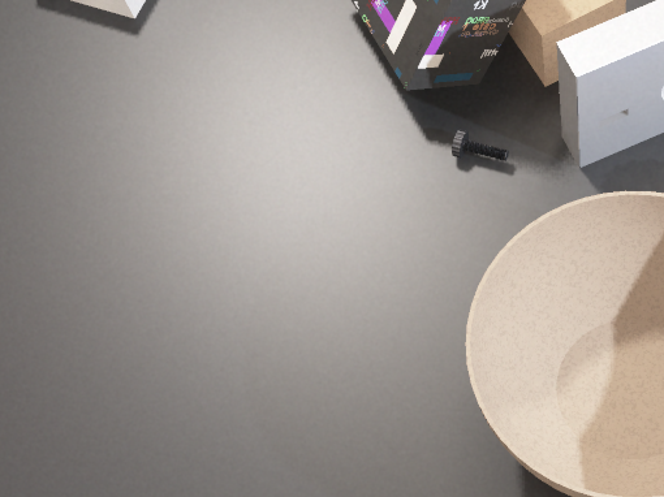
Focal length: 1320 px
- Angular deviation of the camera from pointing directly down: 29 degrees
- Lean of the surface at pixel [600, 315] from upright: 52 degrees
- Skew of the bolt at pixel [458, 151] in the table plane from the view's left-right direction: 22 degrees
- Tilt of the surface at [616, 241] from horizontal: 62 degrees
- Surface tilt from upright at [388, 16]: 33 degrees
